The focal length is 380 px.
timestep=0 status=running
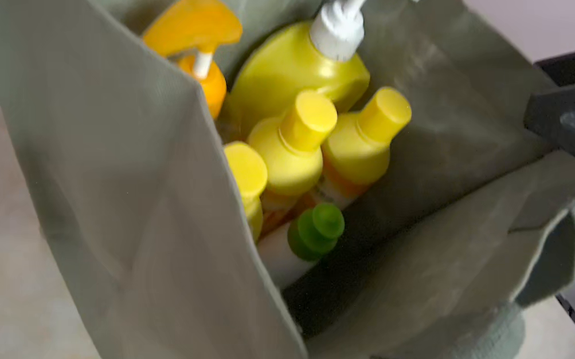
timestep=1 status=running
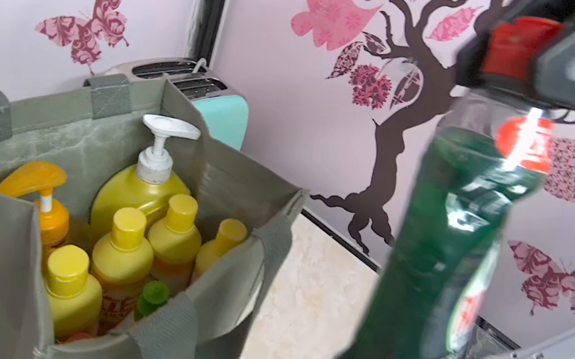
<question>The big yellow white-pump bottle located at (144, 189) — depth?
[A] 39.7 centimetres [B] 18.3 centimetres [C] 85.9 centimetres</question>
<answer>[A]</answer>
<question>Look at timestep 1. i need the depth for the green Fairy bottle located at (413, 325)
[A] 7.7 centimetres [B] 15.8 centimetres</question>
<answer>[B]</answer>
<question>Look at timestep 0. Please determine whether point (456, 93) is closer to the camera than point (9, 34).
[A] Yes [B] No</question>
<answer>[B]</answer>
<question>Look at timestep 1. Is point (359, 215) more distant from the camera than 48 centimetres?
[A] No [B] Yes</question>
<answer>[B]</answer>
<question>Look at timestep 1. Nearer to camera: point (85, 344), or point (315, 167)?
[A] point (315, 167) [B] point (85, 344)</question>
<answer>[B]</answer>
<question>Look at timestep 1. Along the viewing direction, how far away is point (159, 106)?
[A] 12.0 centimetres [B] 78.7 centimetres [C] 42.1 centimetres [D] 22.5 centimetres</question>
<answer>[C]</answer>
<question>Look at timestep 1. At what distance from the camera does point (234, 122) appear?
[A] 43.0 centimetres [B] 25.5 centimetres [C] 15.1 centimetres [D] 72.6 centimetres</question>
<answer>[D]</answer>
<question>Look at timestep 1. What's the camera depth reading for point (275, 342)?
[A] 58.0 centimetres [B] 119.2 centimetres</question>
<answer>[A]</answer>
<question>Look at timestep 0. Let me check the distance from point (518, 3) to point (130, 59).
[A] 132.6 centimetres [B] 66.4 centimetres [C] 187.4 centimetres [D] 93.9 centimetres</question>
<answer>[B]</answer>
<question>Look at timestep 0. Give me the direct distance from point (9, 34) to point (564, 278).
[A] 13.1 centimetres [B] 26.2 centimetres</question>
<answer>[B]</answer>
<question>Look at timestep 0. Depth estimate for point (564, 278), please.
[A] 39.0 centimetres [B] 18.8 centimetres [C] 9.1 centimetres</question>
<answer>[B]</answer>
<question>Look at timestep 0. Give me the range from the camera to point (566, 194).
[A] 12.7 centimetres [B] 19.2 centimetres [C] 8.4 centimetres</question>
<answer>[B]</answer>
